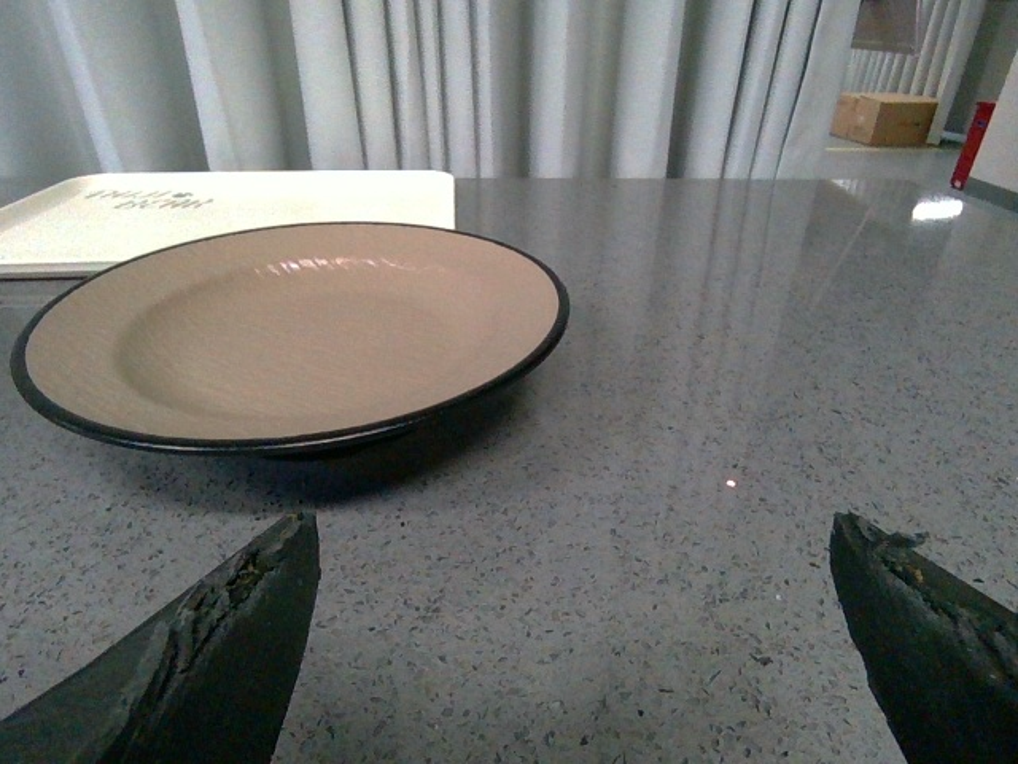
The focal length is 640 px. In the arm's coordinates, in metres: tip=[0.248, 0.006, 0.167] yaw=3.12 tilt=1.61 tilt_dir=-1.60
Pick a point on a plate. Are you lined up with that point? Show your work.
Plate: pixel (315, 335)
Going straight down, the gripper lands: below the image
Gap right in the image ≈ -0.105 m
Gap up in the image ≈ 0.211 m
Image right, in the arm's axes = (cos(yaw), sin(yaw)) = (cos(3.12), sin(3.12)) = (-1.000, 0.022)
Image up, in the arm's axes = (-sin(yaw), cos(yaw)) = (-0.022, -1.000)
Move = gap right × image right + gap up × image up = -0.105 × (-1.000, 0.022) + 0.211 × (-0.022, -1.000) = (0.100, -0.213) m
New position = tip + move = (0.248, 0.006) + (0.100, -0.213) = (0.348, -0.207) m
Distance to move = √(0.100² + (-0.213)²) = 0.235 m
Lined up (within 0.02 m)? 0.235 ≥ 0.02, so no
